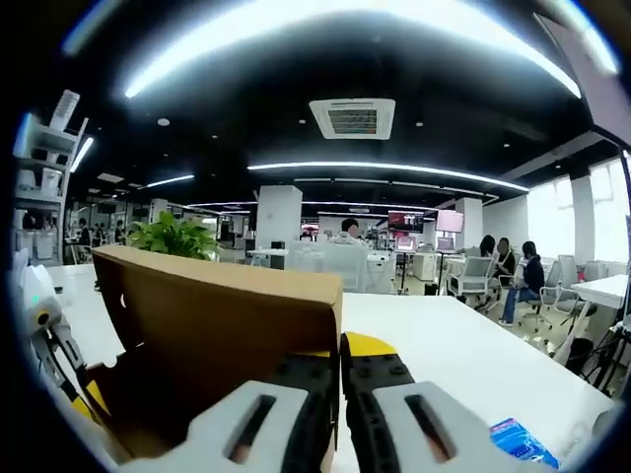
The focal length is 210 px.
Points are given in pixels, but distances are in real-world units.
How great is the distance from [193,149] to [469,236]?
6530mm

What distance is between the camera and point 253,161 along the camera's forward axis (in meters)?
3.670

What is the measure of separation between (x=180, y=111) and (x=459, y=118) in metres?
3.756

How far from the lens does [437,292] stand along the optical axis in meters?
3.423

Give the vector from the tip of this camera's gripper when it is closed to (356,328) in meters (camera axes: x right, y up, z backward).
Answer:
(0.061, -0.209, -0.453)

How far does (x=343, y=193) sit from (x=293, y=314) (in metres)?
4.753

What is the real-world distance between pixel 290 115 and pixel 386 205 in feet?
10.137

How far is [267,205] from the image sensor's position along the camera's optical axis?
4965mm

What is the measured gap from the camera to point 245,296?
9.4 cm

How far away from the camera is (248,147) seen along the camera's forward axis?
123.22 inches

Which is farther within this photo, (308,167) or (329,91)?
(308,167)

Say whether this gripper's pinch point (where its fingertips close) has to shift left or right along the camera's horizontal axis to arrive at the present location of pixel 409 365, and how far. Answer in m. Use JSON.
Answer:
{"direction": "right", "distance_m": 0.157}

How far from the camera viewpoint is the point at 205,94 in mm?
1647

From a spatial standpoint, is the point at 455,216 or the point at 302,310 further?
the point at 455,216

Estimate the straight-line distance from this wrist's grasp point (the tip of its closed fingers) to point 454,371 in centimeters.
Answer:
37.7

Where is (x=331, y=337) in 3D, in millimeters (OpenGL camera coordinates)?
(0, -46, -91)

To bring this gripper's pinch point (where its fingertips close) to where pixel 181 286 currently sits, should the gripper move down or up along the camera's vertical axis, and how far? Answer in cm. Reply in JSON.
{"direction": "up", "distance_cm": 2.8}

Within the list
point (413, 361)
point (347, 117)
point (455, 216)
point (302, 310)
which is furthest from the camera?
point (455, 216)

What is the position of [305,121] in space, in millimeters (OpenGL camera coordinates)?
(-369, 1628, -2486)

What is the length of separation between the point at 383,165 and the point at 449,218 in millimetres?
1589

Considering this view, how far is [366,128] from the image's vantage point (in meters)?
2.394

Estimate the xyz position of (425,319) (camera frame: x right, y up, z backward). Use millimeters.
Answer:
(325, -276, -636)

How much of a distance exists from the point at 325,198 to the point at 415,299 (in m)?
4.046

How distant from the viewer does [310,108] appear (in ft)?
7.223

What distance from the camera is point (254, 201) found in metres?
4.791

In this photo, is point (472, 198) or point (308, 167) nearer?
point (308, 167)

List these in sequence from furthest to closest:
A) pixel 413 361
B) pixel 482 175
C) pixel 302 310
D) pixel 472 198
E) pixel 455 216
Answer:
pixel 472 198 > pixel 482 175 > pixel 455 216 > pixel 413 361 > pixel 302 310
